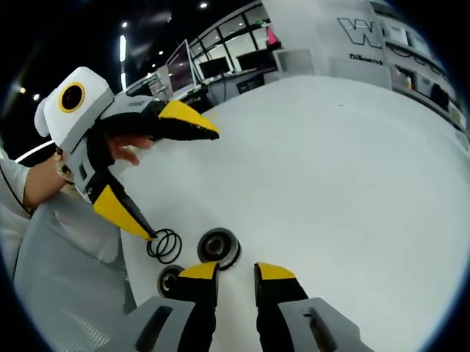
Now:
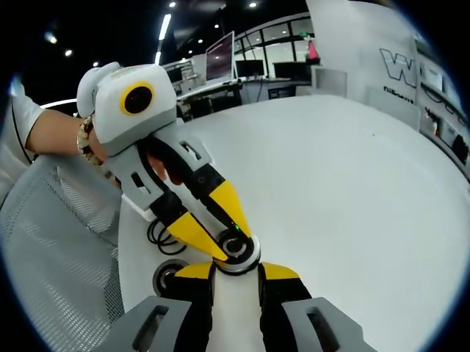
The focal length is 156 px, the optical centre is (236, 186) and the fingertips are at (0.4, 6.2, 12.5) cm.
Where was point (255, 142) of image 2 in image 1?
[227, 142]
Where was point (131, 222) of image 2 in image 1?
[133, 245]
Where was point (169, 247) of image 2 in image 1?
[166, 256]
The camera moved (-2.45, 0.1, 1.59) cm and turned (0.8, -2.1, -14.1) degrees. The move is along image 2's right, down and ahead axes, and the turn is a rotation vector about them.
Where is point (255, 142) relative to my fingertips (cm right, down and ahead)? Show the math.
In image 1: (227, 142)
Lens distortion: too large to triangulate
Estimated depth ≈ 29.9 cm
Right of the camera ≈ 3.8 cm
Down from the camera ≈ -8.8 cm
From the fingertips = (right, down, depth) − fingertips = (3.8, -8.8, 29.9) − (0.4, 6.2, 12.5) = (3.4, -15.0, 17.4) cm
Between the fingers? no
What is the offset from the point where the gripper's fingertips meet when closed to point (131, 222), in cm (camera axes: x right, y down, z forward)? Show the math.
In image 1: (133, 245)
Lens distortion: too large to triangulate
Estimated depth ≈ 18.1 cm
Right of the camera ≈ -15.0 cm
Down from the camera ≈ 5.1 cm
From the fingertips = (right, down, depth) − fingertips = (-15.0, 5.1, 18.1) − (0.4, 6.2, 12.5) = (-15.4, -1.1, 5.6) cm
Between the fingers? no
